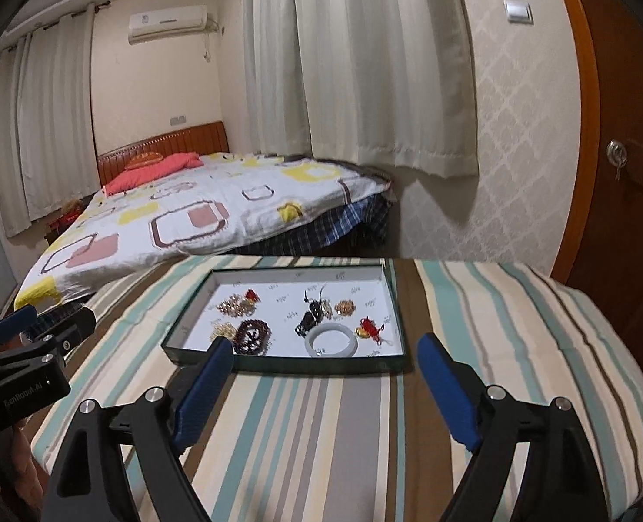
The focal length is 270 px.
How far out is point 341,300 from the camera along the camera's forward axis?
0.442 m

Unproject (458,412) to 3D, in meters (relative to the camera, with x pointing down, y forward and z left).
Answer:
(0.051, 0.071, -0.046)

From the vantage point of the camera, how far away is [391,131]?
35.69 inches

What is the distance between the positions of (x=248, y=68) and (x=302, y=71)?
2.262 feet

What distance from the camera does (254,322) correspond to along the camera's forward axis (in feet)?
1.280

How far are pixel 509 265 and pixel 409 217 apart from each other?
57.9 centimetres

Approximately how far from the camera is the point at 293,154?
4.633ft

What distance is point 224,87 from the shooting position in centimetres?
219.1

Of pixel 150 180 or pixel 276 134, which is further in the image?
pixel 150 180

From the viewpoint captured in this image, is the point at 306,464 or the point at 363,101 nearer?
the point at 306,464

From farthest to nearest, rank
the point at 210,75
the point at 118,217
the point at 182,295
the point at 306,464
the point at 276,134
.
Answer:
the point at 210,75, the point at 276,134, the point at 118,217, the point at 182,295, the point at 306,464

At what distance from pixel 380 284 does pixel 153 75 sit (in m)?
2.958

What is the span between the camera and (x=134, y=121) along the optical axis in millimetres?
1881

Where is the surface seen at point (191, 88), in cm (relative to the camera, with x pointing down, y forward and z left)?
(-182.1, 211.3, 135.8)

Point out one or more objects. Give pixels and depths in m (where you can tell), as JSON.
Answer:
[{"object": "white bangle", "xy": [331, 343]}, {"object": "tray", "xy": [284, 366], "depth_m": 0.306}, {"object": "red tassel charm", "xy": [368, 330], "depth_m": 0.364}, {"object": "wooden door", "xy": [627, 153]}]

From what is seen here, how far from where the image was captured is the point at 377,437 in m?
0.230

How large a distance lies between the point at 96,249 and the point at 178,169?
1541 mm

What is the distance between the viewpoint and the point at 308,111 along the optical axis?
1.238m
